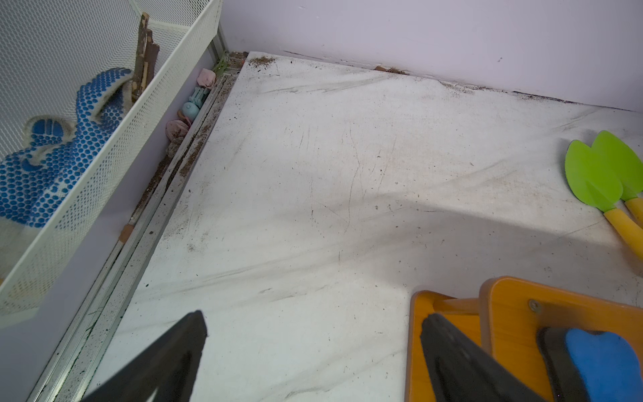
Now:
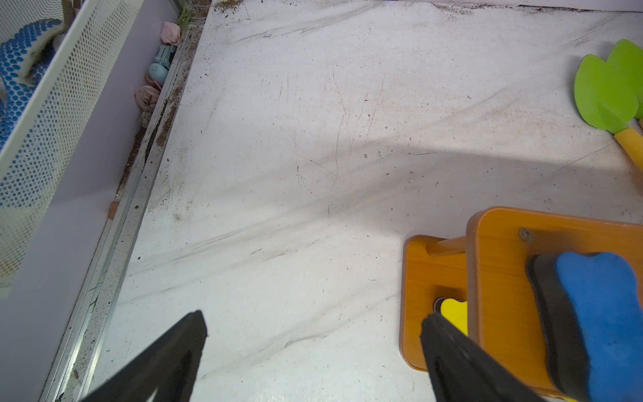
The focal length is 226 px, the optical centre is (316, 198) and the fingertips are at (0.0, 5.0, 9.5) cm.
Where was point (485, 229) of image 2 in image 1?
[497, 297]
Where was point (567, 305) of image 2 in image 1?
[578, 381]
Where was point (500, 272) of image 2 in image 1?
[512, 340]
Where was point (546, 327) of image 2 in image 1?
[558, 400]
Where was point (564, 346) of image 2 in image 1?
out of view
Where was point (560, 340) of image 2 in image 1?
out of view
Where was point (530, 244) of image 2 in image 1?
[539, 316]
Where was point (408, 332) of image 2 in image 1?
[414, 393]
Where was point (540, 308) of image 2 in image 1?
[552, 381]
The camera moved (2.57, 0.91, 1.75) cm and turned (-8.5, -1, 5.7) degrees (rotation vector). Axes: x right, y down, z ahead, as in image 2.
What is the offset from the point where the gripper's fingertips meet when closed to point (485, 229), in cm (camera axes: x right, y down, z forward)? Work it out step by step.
Same point in image 1: (497, 297)
Lens distortion: small
With the camera's turn undone = (497, 297) rotated by (8.5, 1, -5.7) degrees = (502, 243)
Parallax in x = 502 - 485 = 17 px
Pixels from centre = 502 - 316 = 186 px
Depth = (focal length × move right - pixels from centre × move ahead) / parallax = (226 × 2.57 - 186 × 1.75) / 17 = (580.82 - 325.5) / 17 = 255.32 / 17 = 15.0 cm
Right of the camera = (x - centre x) × depth / focal length = (485 - 316) × 15.0 / 226 = 11.2 cm
Down from the camera = (y - centre y) × depth / focal length = (229 - 198) × 15.0 / 226 = 2.1 cm
From the fingertips = (right, down, depth) - fingertips = (11.2, 2.1, 15.0) - (0.0, 5.0, 9.5) = (11.2, -2.9, 5.5) cm
If I closed now, would that point be between the fingertips? no
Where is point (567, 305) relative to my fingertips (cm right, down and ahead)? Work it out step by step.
Same point in image 1: (578, 381)
Lens distortion: small
With the camera's turn undone = (578, 381) rotated by (8.5, 1, -5.7) degrees = (577, 310)
Parallax in x = 577 - 567 = 10 px
Pixels from centre = 577 - 316 = 261 px
Depth = (focal length × move right - pixels from centre × move ahead) / parallax = (226 × 2.57 - 261 × 1.75) / 10 = (580.82 - 456.75) / 10 = 124.07 / 10 = 12.4 cm
Right of the camera ≈ 13.8 cm
Down from the camera ≈ 5.5 cm
From the fingertips = (right, down, depth) - fingertips = (13.8, 5.5, 12.4) - (0.0, 5.0, 9.5) = (13.8, 0.5, 2.9) cm
If I closed now, would that point be between the fingertips? no
